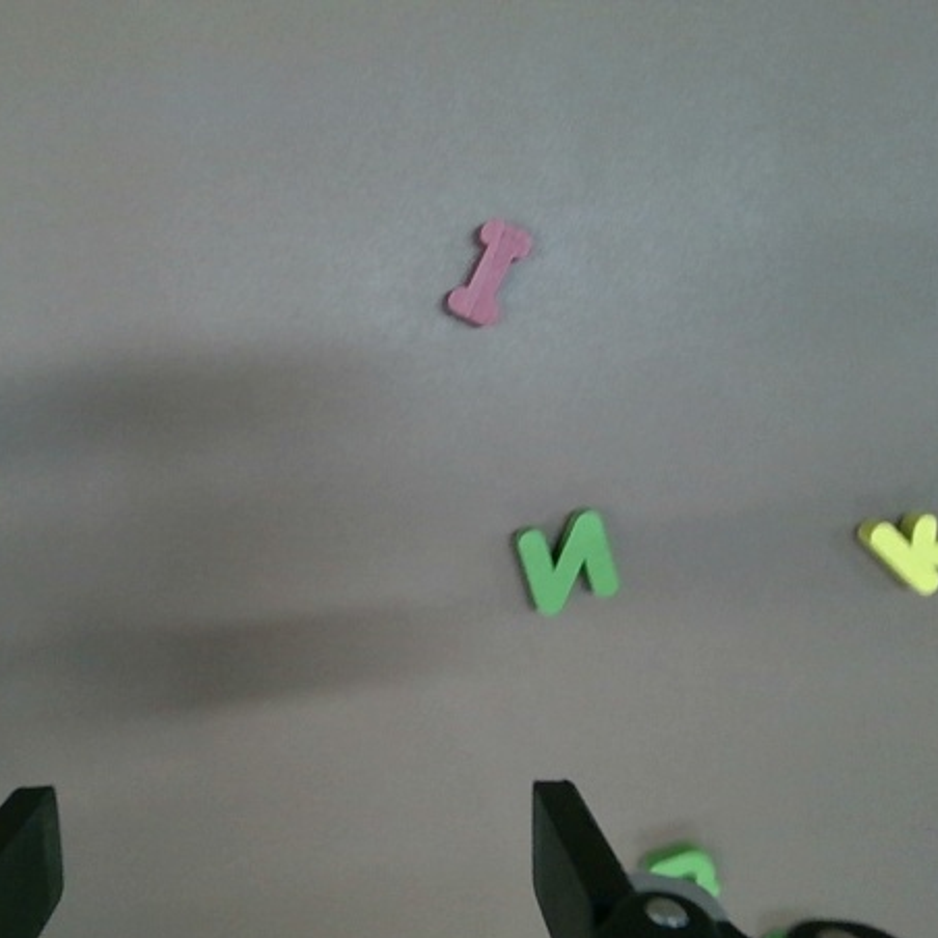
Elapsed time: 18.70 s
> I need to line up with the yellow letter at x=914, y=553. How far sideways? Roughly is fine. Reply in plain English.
The lateral offset of the yellow letter at x=914, y=553 from the gripper fingertips is 21 cm to the right.
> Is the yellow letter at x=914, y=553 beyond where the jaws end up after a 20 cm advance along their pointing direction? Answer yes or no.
No
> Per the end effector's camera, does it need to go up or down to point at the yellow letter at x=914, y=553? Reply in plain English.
To line up on the yellow letter at x=914, y=553, the camera view shows the gripper should go up.
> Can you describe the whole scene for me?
A few colourful letter-shaped pieces in pink, green and yellow lie scattered on a plain grey surface. Dark gripper fingers poke in along the bottom edge, and soft shadows stretch across the left side.
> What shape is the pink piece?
It is shaped like a capital letter I with rounded ends, a bit like a bone.
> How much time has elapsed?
18.70 s
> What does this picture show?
It shows small, colourful letter-shaped pieces on a grey surface, with parts of a black gripper at the bottom edge.
